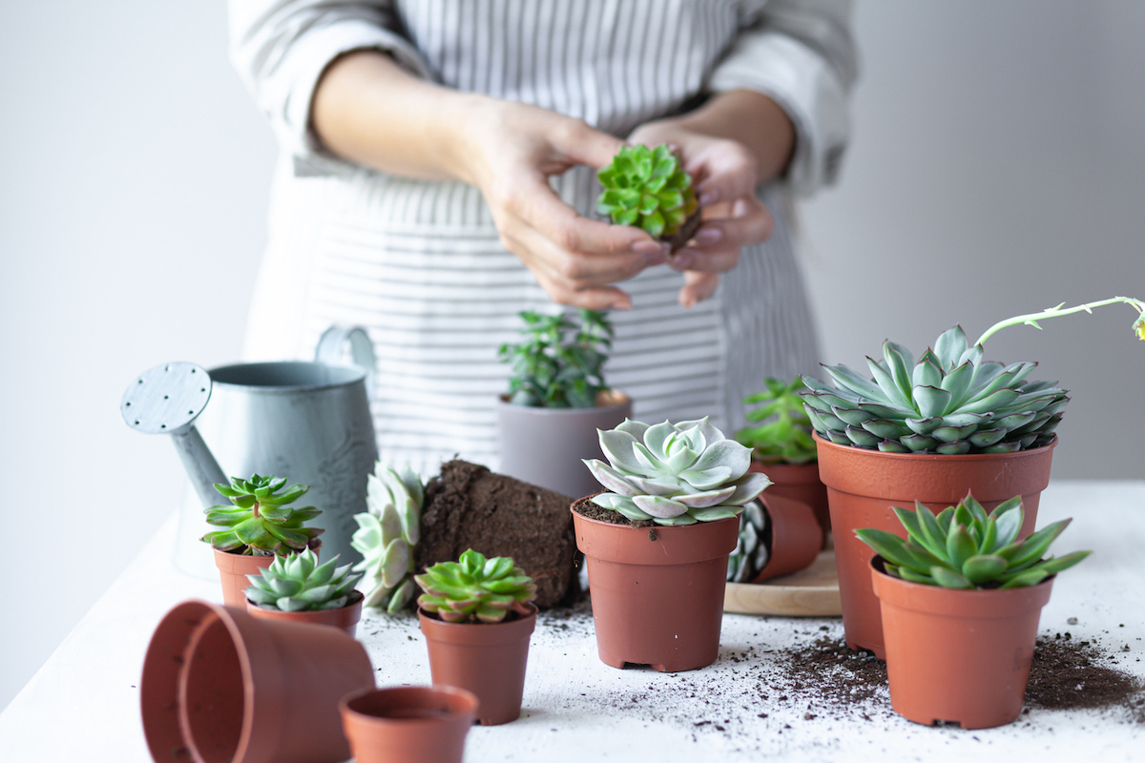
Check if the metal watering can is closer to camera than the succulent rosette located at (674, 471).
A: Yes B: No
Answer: B
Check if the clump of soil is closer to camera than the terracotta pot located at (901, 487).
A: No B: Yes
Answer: A
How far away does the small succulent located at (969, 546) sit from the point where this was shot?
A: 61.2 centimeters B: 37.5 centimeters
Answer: A
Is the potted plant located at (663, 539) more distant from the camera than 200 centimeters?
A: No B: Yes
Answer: A
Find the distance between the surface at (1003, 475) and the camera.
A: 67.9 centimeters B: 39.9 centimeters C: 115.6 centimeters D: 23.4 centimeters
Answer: A
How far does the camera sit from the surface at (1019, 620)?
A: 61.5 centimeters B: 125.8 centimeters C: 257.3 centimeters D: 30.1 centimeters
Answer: A
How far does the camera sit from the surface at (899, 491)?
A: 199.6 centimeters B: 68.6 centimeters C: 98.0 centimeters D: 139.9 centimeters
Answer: B
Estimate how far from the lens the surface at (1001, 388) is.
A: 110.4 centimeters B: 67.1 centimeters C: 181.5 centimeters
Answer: B
